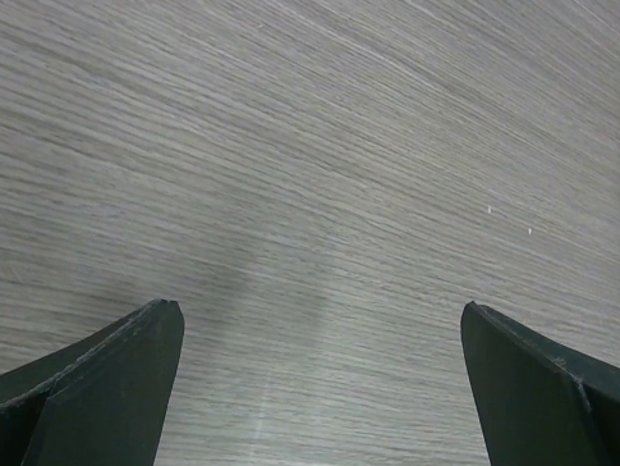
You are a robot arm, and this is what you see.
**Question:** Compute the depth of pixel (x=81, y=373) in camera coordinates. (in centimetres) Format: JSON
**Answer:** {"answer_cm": 9.2}

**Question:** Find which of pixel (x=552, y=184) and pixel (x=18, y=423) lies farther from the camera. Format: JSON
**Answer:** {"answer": "pixel (x=552, y=184)"}

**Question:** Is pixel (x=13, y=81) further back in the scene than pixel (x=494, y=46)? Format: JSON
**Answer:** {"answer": false}

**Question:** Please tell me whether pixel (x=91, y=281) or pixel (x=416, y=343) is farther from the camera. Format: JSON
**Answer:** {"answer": "pixel (x=416, y=343)"}

